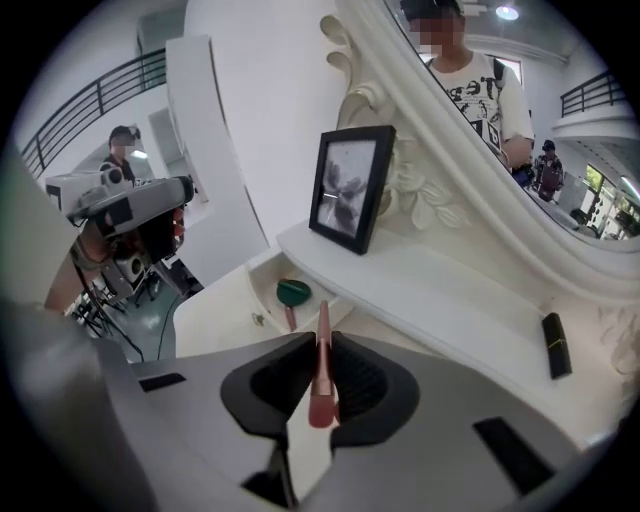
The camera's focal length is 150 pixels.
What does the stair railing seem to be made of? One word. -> Metal
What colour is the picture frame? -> The picture frame is black.
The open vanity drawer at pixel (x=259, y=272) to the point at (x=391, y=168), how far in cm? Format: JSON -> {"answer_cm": 25.7}
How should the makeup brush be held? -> Gently, by its handle.
